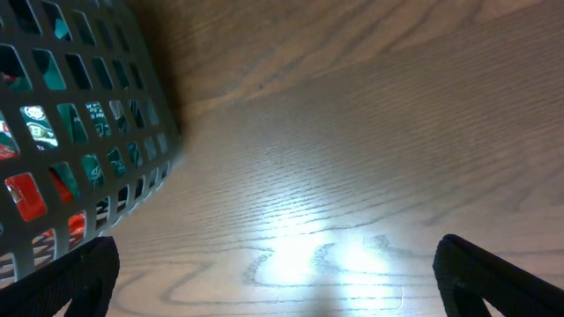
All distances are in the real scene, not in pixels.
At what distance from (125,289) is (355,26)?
0.464 m

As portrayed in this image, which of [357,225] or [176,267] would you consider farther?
[176,267]

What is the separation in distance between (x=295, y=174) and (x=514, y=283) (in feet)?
0.834

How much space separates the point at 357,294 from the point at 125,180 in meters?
0.280

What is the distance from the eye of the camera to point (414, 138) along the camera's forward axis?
276 millimetres

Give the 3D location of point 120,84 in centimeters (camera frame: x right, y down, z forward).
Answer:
(-13.7, -6.3, 24.5)

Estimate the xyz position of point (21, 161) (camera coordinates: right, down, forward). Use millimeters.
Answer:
(-136, 2, 149)

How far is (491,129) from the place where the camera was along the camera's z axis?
25.9cm

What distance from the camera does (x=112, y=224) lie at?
0.742ft

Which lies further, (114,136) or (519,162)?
(519,162)

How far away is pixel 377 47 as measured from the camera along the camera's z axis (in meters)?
0.263

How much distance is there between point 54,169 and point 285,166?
20.2cm

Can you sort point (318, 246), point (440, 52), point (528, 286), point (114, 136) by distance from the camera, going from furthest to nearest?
point (318, 246) > point (440, 52) > point (114, 136) > point (528, 286)

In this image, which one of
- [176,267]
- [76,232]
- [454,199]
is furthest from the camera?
[176,267]

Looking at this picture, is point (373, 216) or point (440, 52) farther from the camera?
point (373, 216)

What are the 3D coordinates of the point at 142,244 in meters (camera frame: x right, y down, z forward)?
(-0.188, 0.120, 0.390)

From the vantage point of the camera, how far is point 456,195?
0.922ft

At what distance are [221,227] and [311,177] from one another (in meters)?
0.132

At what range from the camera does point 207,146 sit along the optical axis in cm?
32.9

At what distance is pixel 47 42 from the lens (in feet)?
0.600

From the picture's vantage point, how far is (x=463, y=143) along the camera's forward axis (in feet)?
0.878

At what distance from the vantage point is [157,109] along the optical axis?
29.5 cm

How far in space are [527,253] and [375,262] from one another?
14.4 cm
